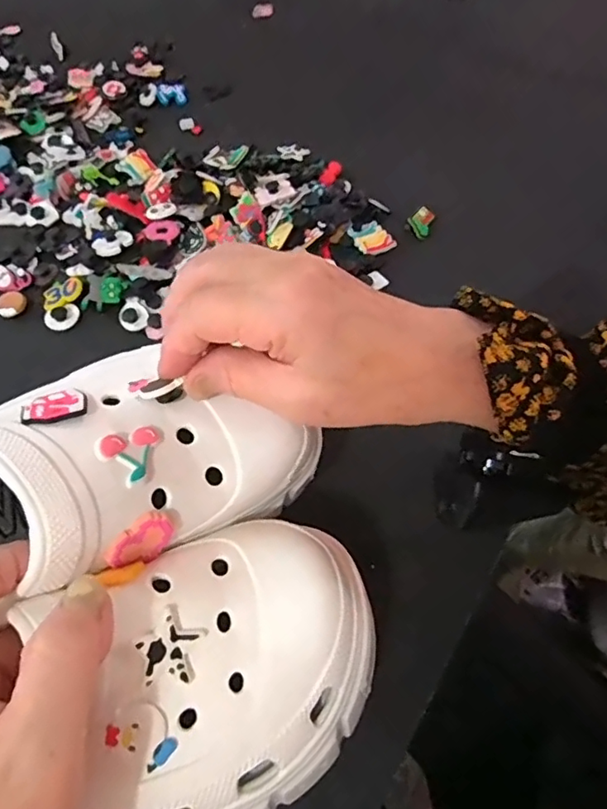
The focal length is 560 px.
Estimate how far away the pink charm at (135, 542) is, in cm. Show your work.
Endpoints: (109, 567), (169, 514)
Actual size ≈ 3.3 cm
Apparent size = √((169 - 109)² + (567 - 514)²) = 80 px
Distance from the camera = focal length · actual size / apparent size = 560 · 3.3 / 80 = 23.1 cm
